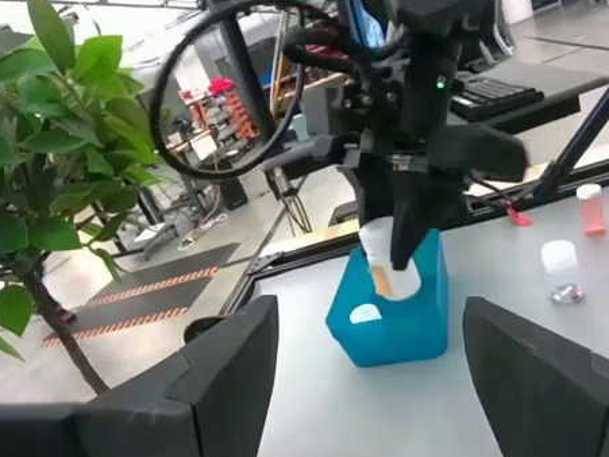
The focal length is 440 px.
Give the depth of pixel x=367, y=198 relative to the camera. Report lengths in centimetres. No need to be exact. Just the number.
34
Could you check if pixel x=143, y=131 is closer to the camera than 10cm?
No.
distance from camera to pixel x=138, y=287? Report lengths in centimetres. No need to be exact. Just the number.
373
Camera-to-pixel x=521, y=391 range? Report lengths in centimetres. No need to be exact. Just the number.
8
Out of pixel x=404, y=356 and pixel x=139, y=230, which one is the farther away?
pixel x=139, y=230
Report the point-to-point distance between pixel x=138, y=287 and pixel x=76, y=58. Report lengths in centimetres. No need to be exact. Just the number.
374
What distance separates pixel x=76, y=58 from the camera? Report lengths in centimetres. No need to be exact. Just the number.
25
